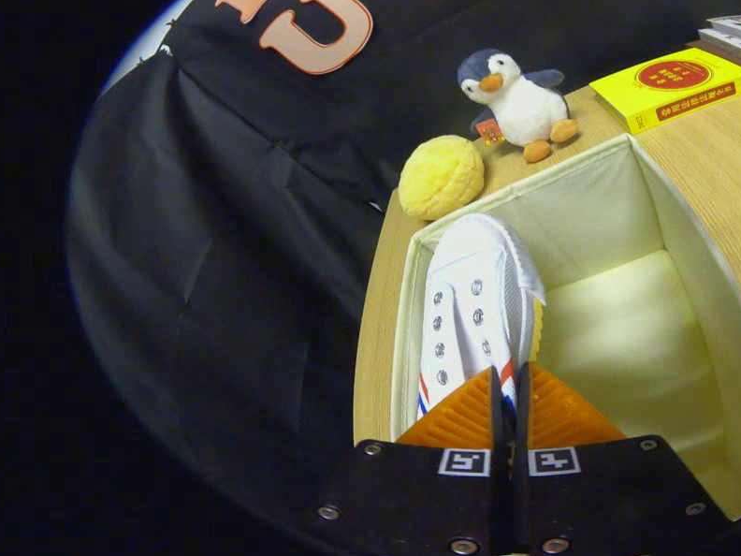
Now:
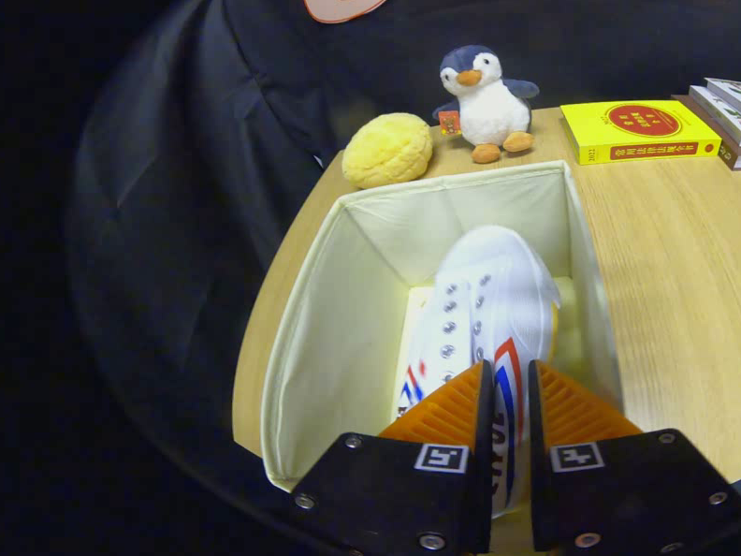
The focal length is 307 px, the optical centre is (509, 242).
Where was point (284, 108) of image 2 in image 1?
[322, 165]
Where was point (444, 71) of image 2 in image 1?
[465, 84]
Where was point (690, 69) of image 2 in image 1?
[687, 16]
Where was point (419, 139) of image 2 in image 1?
[467, 157]
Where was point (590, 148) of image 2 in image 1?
[636, 116]
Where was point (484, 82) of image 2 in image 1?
[507, 83]
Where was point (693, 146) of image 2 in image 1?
[731, 86]
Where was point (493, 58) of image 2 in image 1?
[506, 57]
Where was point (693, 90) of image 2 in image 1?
[703, 33]
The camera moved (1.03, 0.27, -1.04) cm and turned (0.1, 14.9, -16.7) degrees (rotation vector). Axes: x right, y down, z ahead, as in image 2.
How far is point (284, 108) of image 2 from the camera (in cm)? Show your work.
In image 1: (322, 165)
Lens distortion: too large to triangulate
Estimated depth ≈ 63.1 cm
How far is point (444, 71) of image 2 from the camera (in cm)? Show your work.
In image 1: (465, 84)
Lens distortion: too large to triangulate
Estimated depth ≈ 40.7 cm
